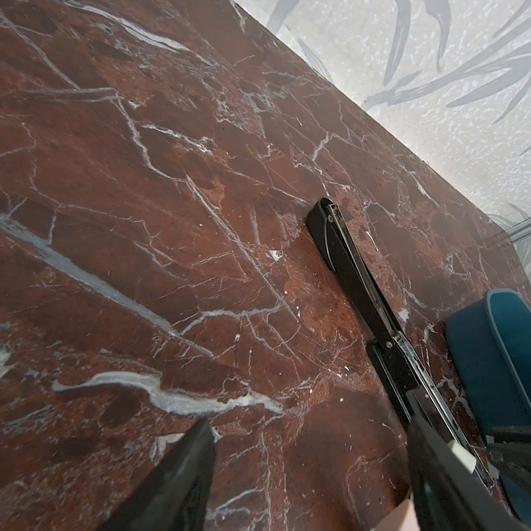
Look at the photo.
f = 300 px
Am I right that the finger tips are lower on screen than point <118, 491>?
No.
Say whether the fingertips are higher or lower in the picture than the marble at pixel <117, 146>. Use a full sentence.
In the picture, the fingertips appear lower than the marble at pixel <117, 146>.
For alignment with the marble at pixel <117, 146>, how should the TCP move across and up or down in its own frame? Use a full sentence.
The alignment correction needed for the marble at pixel <117, 146> in the end effector's frame is 0.134 m left and 0.063 m up.
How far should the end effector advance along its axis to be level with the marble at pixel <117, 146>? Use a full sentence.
Along where the gripper points, the separation between its tips and the marble at pixel <117, 146> is 0.164 m.
